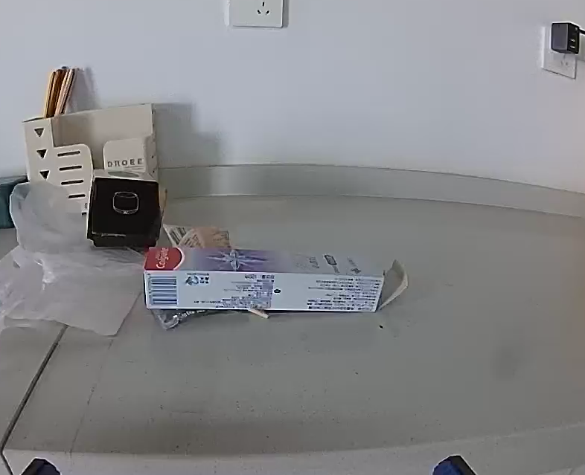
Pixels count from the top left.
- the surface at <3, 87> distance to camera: 67.5 centimeters
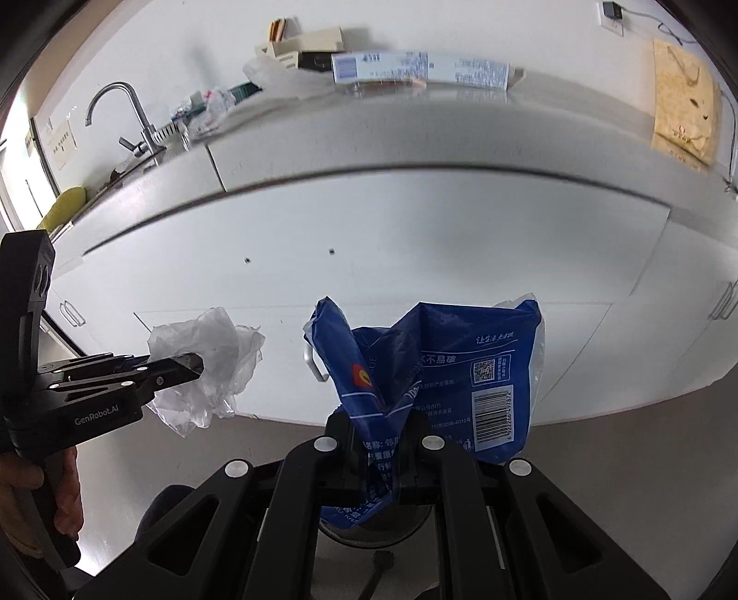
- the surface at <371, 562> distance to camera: 53.9 centimeters
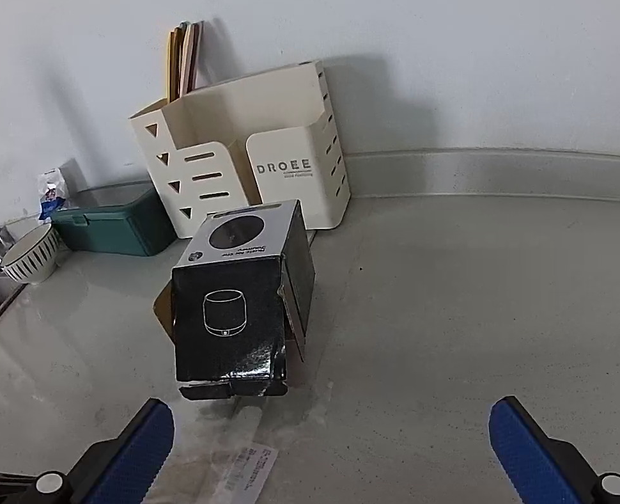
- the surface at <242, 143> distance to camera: 40.1 centimeters
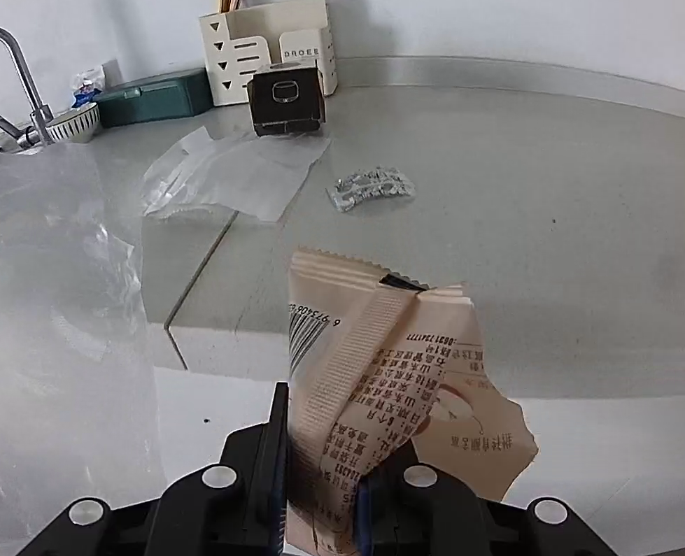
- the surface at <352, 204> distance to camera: 36.9 centimeters
